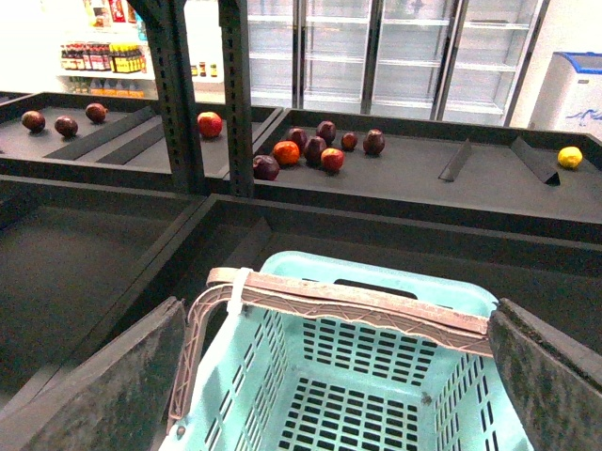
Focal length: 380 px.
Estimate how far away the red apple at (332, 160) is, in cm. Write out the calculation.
Actual span ≈ 7.5 cm
Opposite edges: (332, 148), (332, 172)
Span in the image = 172 − 148 = 24 px
Distance = focal length × actual span / span in the image = 380 × 7.5 / 24 = 118.8 cm
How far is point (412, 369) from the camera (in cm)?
51.9
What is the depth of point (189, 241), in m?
0.771
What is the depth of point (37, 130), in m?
1.454
